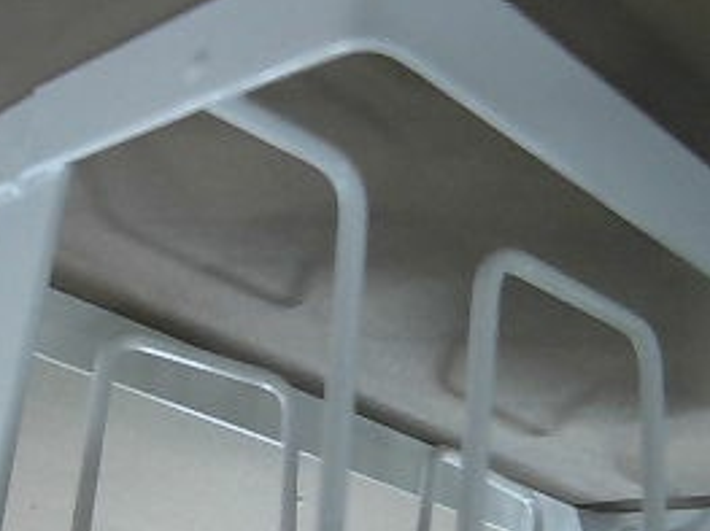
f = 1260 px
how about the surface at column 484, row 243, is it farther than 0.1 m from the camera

yes

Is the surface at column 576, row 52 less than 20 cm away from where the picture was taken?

yes

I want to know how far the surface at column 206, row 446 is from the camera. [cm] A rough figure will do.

Approximately 35 cm.

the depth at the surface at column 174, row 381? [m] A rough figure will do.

Depth: 0.26 m.

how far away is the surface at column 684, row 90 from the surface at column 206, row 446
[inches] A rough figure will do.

My estimate is 9 in.

